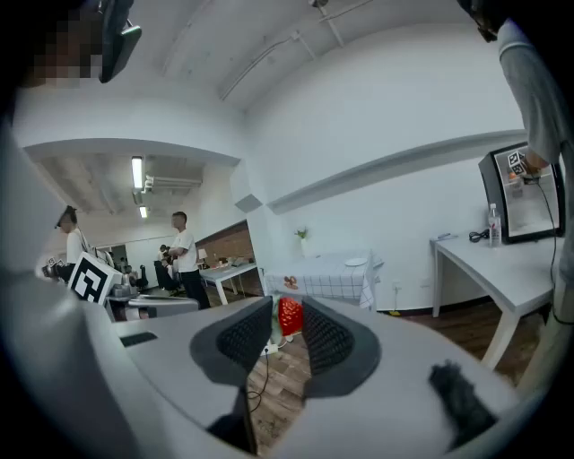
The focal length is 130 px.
the checked-cloth tabletop at 323,281 observed depth (cm) ... 78.4
deeper of the strawberry at 289,316 and the plate at 356,263 ... plate
camera range to the surface at 295,287 (cm) ... 90.9
which farther the surface at 366,274 or the surface at 218,183 ... surface at 218,183
Euclidean the surface at 230,216–the plate at 356,263 (cm) ... 199.9
